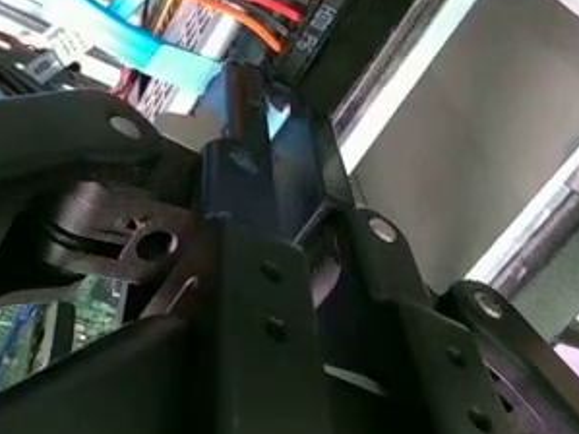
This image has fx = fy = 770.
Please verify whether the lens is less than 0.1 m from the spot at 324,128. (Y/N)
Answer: N
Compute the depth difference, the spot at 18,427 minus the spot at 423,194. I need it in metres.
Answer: Estimated -0.192 m.
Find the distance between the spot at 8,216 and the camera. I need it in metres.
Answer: Maybe 0.095 m.
